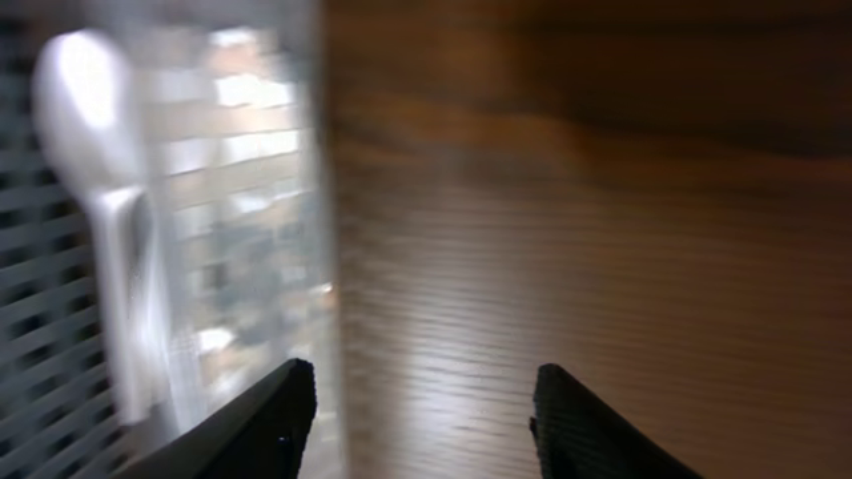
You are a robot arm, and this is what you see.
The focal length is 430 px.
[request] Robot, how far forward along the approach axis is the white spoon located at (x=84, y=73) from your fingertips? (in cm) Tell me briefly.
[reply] 9.7 cm along the approach axis.
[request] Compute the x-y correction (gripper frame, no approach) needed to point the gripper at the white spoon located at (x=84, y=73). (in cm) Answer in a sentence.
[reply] Move 12.6 cm left and 6.1 cm up.
